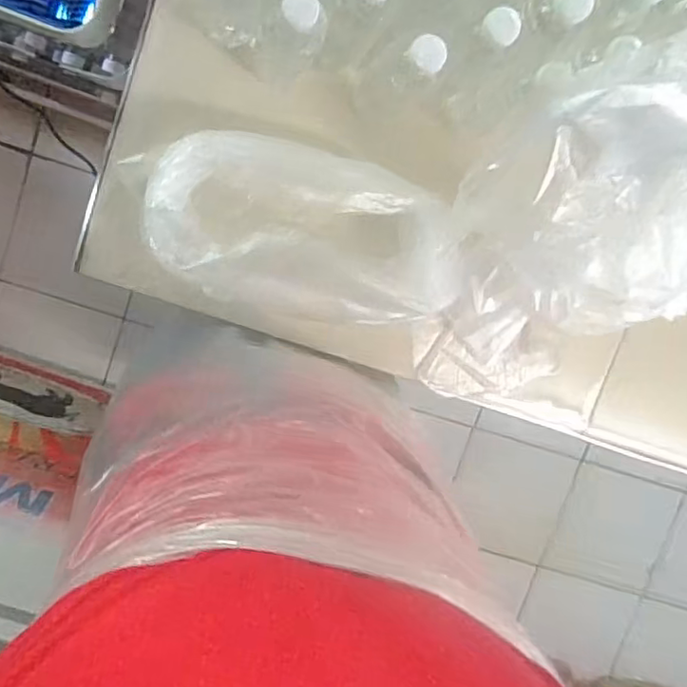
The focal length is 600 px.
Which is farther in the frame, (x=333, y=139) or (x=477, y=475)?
(x=477, y=475)

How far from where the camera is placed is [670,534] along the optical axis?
186.2cm

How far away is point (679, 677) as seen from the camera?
6.254 ft

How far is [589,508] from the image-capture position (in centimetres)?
180.9

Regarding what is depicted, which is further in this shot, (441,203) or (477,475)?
(477,475)

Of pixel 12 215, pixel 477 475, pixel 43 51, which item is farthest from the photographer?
pixel 477 475

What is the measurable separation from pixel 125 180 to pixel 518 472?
144.2 cm

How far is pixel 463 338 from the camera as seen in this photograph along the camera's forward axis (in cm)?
68.0

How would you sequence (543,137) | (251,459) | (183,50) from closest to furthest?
(251,459), (543,137), (183,50)

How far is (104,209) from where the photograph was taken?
1.950ft

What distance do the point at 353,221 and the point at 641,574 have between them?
1696 mm

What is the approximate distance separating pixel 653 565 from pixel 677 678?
32.5cm

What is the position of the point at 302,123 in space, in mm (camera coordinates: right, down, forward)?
(-45, -237, 629)

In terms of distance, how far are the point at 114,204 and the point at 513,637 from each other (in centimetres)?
51.5

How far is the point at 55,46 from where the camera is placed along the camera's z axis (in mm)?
873

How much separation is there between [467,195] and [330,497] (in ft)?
1.087

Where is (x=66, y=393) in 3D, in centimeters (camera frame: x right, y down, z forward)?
(-59.9, 10.7, 124.2)

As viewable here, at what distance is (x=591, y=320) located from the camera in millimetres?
615

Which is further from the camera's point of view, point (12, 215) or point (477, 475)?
point (477, 475)

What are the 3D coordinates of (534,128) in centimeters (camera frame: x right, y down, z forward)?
(15.3, -17.6, 49.9)

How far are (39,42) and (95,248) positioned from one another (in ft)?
1.666

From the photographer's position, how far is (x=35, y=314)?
1.425 meters

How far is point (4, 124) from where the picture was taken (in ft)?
4.150
